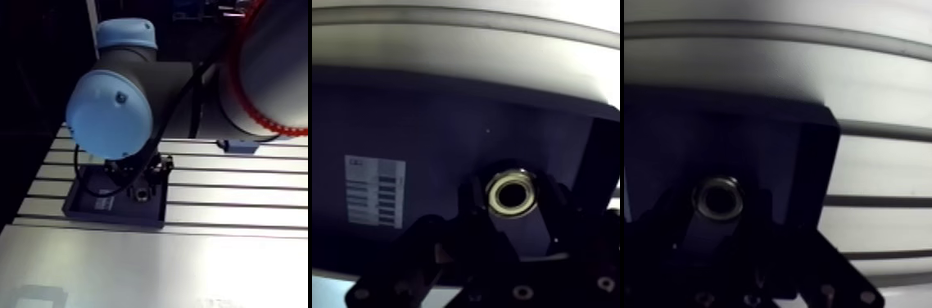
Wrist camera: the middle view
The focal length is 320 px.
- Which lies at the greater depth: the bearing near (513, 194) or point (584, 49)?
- I think the bearing near (513, 194).
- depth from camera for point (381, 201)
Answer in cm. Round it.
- Its depth is about 19 cm.
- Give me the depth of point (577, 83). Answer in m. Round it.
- Depth: 0.17 m.
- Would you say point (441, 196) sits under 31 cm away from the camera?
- Yes.
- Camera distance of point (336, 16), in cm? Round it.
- About 14 cm.
